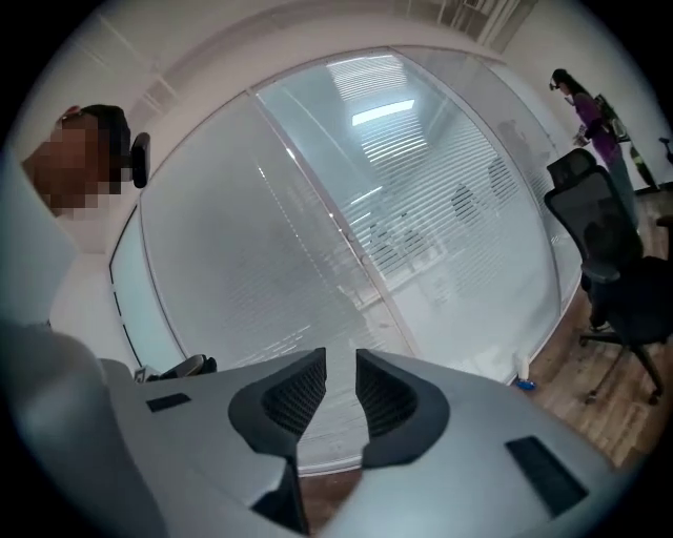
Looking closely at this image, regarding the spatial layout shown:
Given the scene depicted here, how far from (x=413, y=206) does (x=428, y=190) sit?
0.327 ft

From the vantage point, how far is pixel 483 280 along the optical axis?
21.20 inches

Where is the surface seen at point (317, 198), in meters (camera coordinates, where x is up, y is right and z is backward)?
(0.273, -0.082, -0.567)

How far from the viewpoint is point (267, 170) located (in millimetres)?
579

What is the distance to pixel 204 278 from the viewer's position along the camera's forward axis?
1.997ft

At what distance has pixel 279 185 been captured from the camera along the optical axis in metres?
0.578

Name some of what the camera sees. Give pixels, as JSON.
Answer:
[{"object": "chair", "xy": [615, 285]}, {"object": "person", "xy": [589, 110]}]

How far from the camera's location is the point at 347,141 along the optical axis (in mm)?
547

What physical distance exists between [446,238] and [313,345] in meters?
0.666

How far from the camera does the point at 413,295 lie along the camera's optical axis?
21.82 inches

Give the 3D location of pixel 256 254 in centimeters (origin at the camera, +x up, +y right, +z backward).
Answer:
(6.2, -33.2, -59.5)

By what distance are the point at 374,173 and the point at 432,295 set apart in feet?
1.684

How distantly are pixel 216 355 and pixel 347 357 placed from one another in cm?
64.9

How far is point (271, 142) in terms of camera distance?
22.47 inches

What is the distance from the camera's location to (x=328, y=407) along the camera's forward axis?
1.985ft
